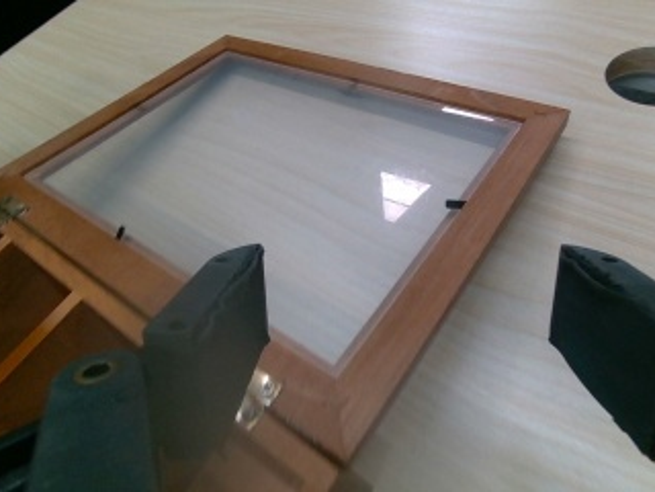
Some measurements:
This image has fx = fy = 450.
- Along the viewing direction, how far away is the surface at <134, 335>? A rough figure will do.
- roughly 0.17 m
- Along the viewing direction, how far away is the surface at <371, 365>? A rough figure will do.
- roughly 0.15 m
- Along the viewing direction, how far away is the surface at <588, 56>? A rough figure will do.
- roughly 0.25 m
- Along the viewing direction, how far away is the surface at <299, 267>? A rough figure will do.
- roughly 0.23 m
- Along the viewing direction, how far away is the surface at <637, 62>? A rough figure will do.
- roughly 0.24 m
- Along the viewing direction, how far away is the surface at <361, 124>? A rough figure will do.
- roughly 0.27 m
